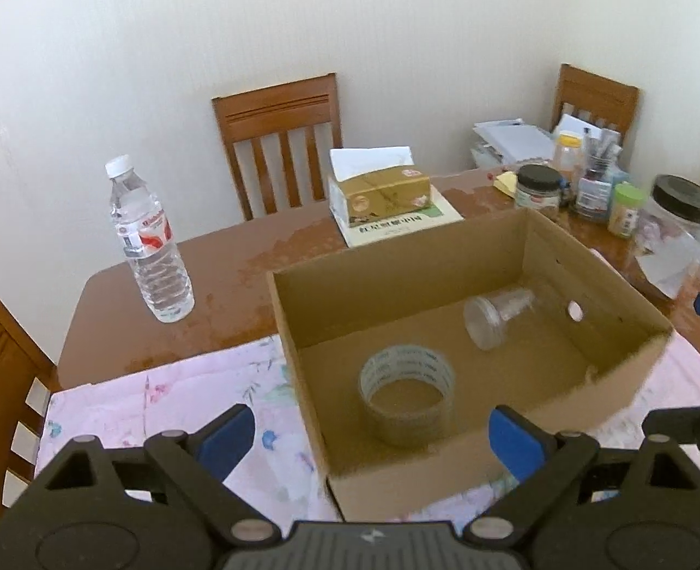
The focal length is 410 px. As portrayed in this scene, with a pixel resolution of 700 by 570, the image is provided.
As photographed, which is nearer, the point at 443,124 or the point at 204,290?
the point at 204,290

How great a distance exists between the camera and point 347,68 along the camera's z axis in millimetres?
1176

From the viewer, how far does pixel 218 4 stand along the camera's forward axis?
950mm

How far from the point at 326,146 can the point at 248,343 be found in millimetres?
974

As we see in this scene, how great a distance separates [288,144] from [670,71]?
1251 millimetres

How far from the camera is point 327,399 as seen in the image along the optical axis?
14.83 inches

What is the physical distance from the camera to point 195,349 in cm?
45.6

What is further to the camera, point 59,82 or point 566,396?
point 59,82

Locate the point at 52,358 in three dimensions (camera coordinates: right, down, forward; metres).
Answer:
(-1.296, 0.290, 1.393)

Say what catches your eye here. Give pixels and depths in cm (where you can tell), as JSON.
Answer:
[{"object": "tissue box", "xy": [379, 192], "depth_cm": 56.2}, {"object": "water bottle", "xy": [150, 241]}, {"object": "open cardboard box", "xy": [621, 296], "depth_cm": 30.4}]

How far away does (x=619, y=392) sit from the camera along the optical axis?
0.27 metres

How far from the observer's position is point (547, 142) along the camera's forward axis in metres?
1.17

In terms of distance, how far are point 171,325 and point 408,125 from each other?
3.693 ft

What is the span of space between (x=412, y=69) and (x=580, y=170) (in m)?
0.87

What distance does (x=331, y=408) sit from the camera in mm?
369

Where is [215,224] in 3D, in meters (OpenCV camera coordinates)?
(-0.465, -0.214, 1.345)

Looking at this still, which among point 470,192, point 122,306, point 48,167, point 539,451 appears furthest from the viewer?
point 48,167

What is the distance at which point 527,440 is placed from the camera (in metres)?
0.10
